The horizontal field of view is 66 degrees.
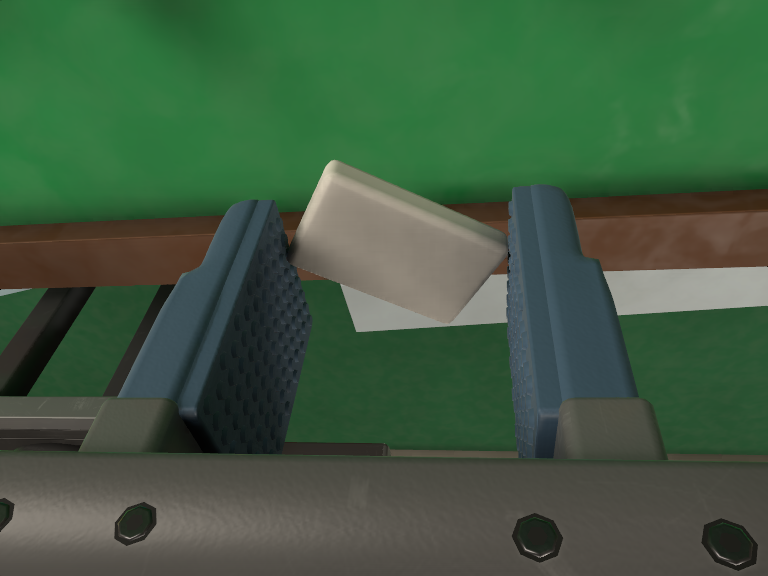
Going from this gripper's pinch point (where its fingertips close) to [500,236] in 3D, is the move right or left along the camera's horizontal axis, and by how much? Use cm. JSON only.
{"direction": "right", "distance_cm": 2.0}

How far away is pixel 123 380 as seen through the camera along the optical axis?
643mm

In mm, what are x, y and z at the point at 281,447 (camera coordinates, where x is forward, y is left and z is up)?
(119, 21, -32)

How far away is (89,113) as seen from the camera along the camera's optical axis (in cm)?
40.7

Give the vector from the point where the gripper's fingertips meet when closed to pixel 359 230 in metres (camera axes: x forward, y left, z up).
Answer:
(-0.014, 0.008, 0.006)

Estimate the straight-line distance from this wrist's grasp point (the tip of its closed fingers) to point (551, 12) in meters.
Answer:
0.268

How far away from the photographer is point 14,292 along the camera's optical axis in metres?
1.712

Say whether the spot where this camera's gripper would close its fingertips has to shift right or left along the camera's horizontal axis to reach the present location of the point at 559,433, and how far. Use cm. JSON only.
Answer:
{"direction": "right", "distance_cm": 1.9}

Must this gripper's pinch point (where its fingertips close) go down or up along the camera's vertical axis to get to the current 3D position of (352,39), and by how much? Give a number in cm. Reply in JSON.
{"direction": "up", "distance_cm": 14.3}

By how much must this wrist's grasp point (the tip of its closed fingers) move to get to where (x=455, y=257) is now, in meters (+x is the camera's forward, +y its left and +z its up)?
(-0.012, -0.011, 0.000)

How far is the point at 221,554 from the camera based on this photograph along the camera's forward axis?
0.062 m

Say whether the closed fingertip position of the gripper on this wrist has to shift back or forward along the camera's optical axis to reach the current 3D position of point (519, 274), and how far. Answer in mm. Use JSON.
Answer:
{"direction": "back", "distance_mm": 29}

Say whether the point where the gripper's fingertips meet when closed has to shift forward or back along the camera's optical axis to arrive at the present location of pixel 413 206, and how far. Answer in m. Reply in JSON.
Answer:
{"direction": "back", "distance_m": 0.018}

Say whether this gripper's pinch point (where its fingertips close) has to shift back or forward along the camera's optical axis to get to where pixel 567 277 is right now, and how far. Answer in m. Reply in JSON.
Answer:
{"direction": "back", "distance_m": 0.038}

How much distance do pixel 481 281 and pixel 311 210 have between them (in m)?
0.038

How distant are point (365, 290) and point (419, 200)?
24 millimetres

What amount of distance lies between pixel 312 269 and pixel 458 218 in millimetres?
32

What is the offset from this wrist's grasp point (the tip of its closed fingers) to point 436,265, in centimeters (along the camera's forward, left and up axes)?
(-1.0, -0.7, -0.1)

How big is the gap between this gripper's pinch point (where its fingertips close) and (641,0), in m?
0.283

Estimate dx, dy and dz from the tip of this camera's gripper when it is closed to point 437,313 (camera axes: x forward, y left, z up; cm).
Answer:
(0.0, -0.8, -1.1)
